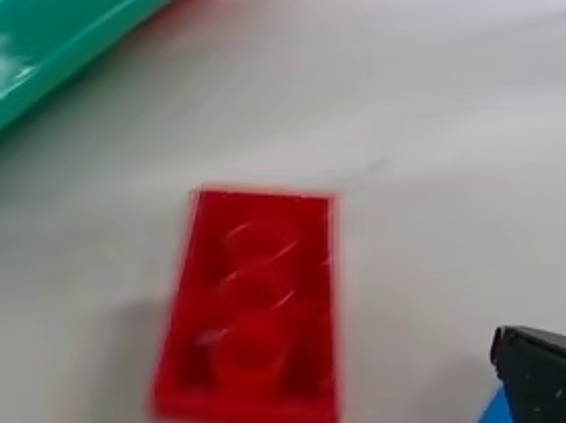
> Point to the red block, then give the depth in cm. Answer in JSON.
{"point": [253, 312], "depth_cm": 15.2}
